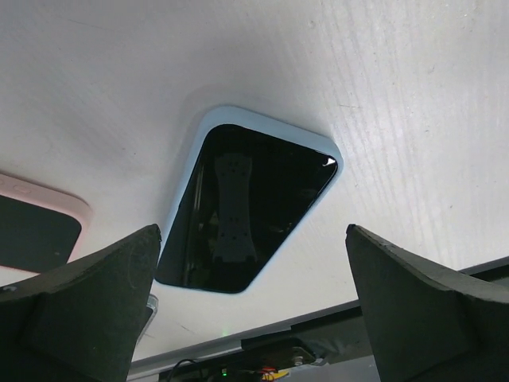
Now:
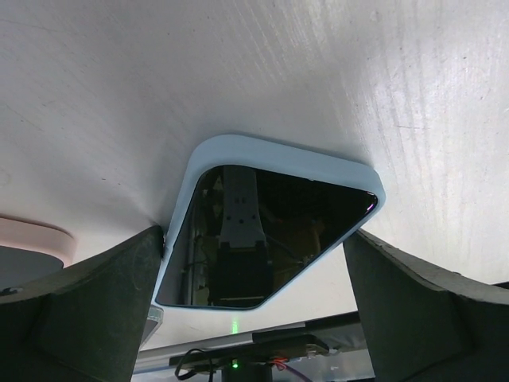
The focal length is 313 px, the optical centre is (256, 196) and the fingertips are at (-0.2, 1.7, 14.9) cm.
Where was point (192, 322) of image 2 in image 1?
[184, 320]
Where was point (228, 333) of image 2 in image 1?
[218, 335]
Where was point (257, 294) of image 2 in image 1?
[243, 275]
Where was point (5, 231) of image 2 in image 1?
[39, 194]
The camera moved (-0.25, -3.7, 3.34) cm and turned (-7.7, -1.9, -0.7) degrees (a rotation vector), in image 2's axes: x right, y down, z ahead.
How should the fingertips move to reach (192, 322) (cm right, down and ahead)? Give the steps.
Match in image 1: (184, 320)
Lens distortion: small
With the camera's turn undone = (184, 320) rotated by (7.7, 1.9, 0.7) degrees = (196, 272)
Shift in y = 272 - 322 = -50 px
Pixels from centre = 272 - 196 = 76 px
Depth = (focal length * move down - pixels from centre * move ahead) / shift = (313 * (-3.7) - 76 * 3.34) / (-50) = (-1158.1 - 253.84) / (-50) = -1411.94 / (-50) = 28.2 cm
Right of the camera: about -5.8 cm
Down from the camera: about 11.5 cm
Offset = (right, down, depth) - fingertips = (-5.8, 11.5, 28.2) - (-0.2, 1.7, 14.9) = (-5.6, 9.8, 13.3) cm
Between the fingers? no
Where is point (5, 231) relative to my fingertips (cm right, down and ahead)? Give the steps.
Match in image 1: (39, 194)
Lens distortion: small
With the camera's turn undone = (39, 194) rotated by (7.7, 1.9, 0.7) degrees = (52, 150)
Shift in y = 150 - 231 = -81 px
Pixels from centre = 150 - 196 = -46 px
Depth = (focal length * move down - pixels from centre * move ahead) / shift = (313 * (-3.7) - (-46) * 3.34) / (-81) = (-1158.1 - (-153.64)) / (-81) = -1004.46 / (-81) = 12.4 cm
Right of the camera: about -10.1 cm
Down from the camera: about 1.4 cm
Offset = (right, down, depth) - fingertips = (-10.1, 1.4, 12.4) - (-0.2, 1.7, 14.9) = (-9.9, -0.3, -2.5) cm
Between the fingers? no
